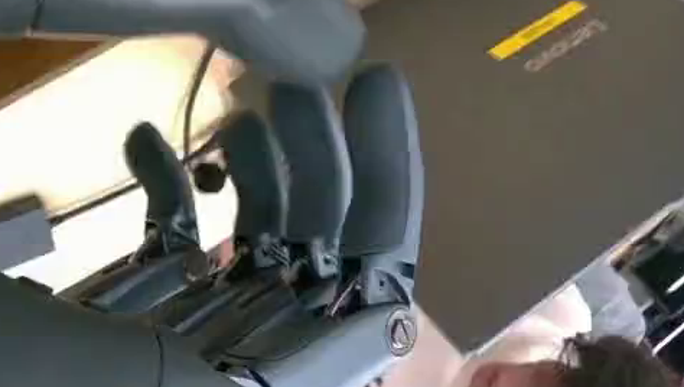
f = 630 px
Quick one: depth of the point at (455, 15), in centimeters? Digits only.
43.5
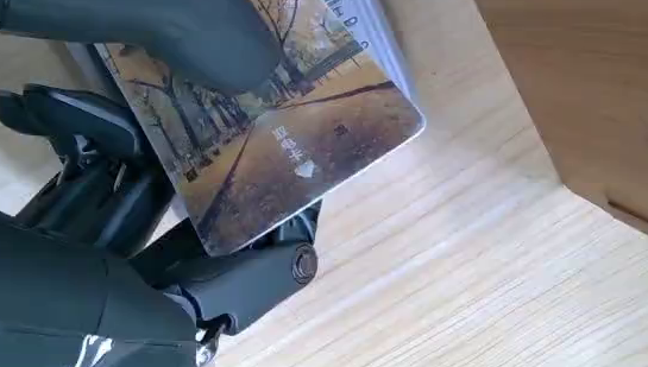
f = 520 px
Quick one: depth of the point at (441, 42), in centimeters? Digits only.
19.7
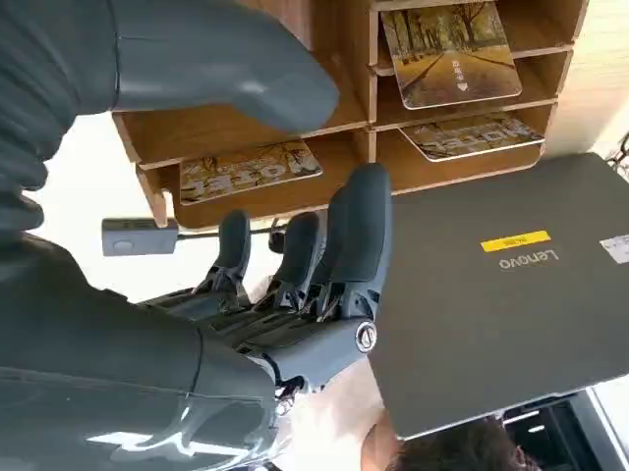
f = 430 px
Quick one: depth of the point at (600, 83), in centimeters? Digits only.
40.8
